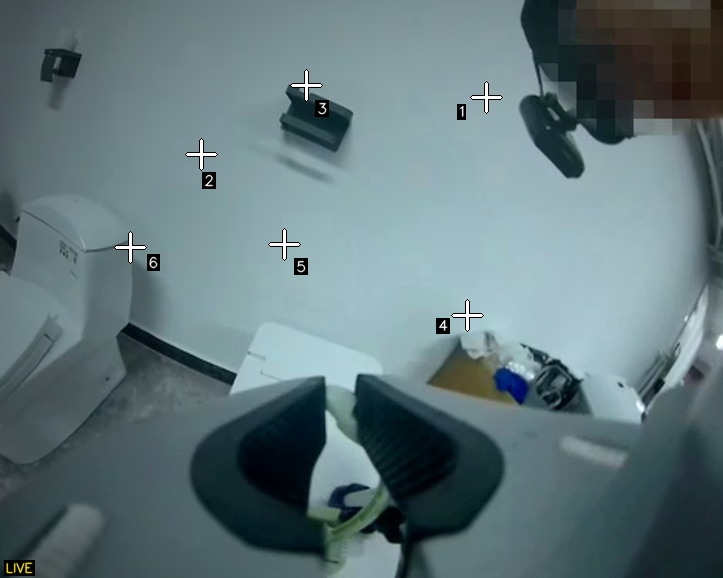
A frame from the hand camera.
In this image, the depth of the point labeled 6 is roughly 462 mm.
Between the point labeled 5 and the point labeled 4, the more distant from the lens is the point labeled 4.
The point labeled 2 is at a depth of 522 mm.
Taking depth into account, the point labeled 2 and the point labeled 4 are 1055 mm apart.
